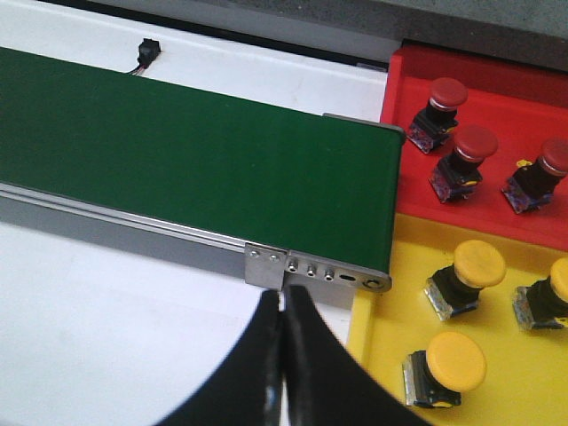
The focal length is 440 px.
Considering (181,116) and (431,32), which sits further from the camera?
(431,32)

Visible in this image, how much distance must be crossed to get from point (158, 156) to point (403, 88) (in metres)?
0.322

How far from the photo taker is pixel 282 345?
88 mm

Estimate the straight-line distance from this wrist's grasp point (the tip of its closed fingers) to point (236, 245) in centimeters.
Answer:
22.4

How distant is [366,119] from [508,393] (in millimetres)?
308

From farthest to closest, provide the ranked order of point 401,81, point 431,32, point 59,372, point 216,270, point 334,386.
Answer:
point 401,81 > point 431,32 > point 216,270 > point 59,372 > point 334,386

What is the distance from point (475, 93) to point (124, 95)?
40.7cm

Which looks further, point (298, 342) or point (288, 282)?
point (288, 282)

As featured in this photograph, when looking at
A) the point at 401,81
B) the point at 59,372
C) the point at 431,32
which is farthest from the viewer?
the point at 401,81

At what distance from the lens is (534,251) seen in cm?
39.1

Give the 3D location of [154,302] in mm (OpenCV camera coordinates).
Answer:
(-107, 84, 373)

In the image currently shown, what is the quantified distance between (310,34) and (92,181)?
33.4cm

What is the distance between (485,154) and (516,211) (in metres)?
0.090

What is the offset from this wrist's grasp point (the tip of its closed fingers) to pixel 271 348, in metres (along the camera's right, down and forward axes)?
(-0.005, -0.004, -0.033)

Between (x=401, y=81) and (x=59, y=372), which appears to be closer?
(x=59, y=372)

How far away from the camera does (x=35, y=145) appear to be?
0.371 metres

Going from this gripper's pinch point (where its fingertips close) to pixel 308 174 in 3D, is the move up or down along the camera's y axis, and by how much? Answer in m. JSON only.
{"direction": "up", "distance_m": 0.056}

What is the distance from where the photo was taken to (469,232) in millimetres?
395

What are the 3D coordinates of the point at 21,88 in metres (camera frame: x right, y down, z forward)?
(-0.242, -0.107, 0.412)

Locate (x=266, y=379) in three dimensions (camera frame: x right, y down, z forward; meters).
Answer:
(-0.002, 0.029, 0.073)

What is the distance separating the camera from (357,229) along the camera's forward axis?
0.344 m

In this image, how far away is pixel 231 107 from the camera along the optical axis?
16.19 inches

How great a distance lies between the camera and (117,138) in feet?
1.249

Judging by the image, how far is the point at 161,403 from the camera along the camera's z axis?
1.077ft

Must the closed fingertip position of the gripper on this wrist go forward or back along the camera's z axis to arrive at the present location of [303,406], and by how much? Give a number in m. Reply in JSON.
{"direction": "back", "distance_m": 0.049}

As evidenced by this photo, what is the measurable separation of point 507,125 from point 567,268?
0.781ft

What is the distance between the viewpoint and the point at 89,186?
35.0 cm
